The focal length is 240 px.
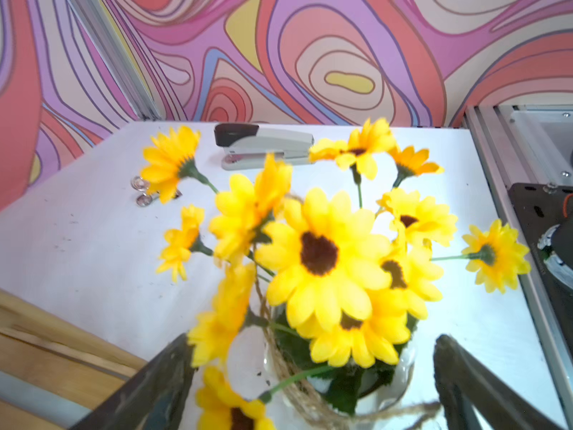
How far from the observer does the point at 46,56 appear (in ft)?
1.610

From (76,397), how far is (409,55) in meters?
0.543

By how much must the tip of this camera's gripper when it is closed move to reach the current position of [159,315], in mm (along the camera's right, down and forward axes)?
(-129, 40, 149)

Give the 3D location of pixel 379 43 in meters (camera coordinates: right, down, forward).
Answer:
(0.155, -0.264, 0.379)

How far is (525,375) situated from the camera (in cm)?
15.7

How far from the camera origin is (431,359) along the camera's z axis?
0.577ft

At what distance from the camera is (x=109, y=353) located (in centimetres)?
20.6

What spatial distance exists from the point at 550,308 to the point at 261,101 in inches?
21.26

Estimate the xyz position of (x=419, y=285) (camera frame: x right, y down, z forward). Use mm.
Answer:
(53, 26, 91)

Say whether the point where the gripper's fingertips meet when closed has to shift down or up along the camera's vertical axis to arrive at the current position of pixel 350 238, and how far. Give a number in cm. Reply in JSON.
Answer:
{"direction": "up", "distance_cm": 4.2}

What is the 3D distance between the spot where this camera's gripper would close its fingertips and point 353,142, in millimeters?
85

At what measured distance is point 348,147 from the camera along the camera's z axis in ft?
0.354

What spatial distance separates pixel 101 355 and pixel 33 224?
0.286 meters

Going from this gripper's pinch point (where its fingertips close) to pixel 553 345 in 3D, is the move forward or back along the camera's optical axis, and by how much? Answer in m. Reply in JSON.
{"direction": "forward", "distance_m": 0.065}

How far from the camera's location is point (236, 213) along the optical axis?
0.082 m

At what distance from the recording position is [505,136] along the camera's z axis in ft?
1.051

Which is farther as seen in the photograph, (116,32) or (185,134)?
(116,32)

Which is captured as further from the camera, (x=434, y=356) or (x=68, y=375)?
(x=68, y=375)

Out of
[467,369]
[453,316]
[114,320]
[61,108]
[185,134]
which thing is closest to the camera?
[467,369]

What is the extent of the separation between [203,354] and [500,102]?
0.532 metres

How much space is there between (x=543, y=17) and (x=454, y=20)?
0.363ft

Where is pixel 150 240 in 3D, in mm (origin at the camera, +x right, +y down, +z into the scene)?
(-165, 29, 315)

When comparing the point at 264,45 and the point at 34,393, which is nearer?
the point at 34,393

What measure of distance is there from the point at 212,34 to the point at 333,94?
0.256 metres

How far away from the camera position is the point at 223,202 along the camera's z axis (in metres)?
0.083

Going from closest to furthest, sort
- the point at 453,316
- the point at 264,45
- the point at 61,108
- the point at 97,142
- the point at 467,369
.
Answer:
1. the point at 467,369
2. the point at 453,316
3. the point at 264,45
4. the point at 61,108
5. the point at 97,142

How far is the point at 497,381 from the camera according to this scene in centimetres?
6.4
